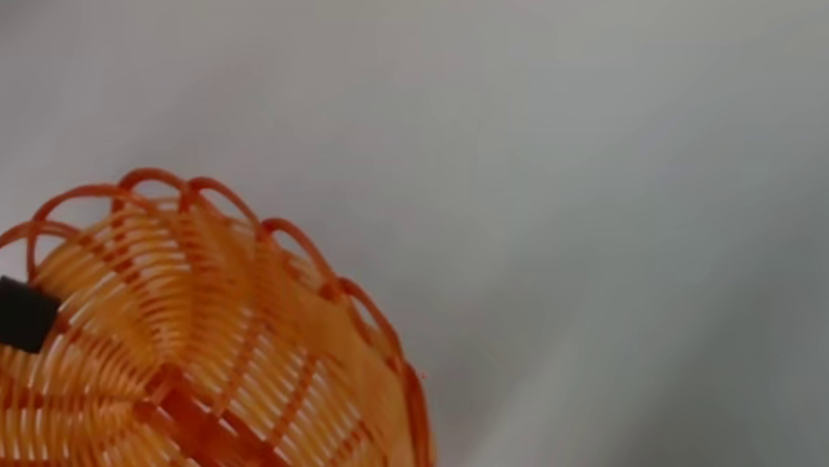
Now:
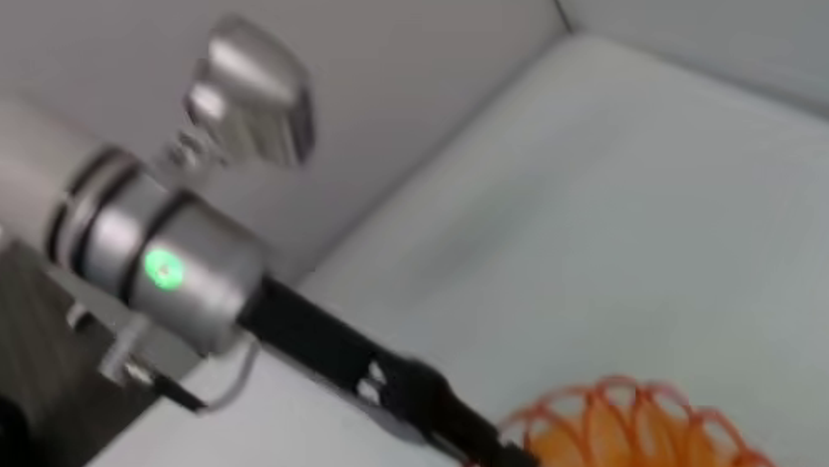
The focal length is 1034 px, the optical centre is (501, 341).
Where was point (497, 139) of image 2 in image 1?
out of view
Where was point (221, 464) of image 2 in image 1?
out of view
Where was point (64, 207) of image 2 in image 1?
out of view
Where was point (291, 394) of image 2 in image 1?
out of view
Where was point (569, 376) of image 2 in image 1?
[141, 140]
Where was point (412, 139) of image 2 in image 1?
out of view
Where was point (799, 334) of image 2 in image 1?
[434, 31]
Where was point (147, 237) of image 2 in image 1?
out of view
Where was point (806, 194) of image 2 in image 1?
out of view
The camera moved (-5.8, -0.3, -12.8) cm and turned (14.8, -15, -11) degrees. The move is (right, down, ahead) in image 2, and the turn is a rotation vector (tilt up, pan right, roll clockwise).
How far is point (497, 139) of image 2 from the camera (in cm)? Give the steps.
In image 1: out of view, so can't triangulate
Depth by eye ≈ 65.9 cm
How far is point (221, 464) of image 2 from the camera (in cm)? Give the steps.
In image 1: out of view, so can't triangulate
Depth by eye ≈ 62.0 cm
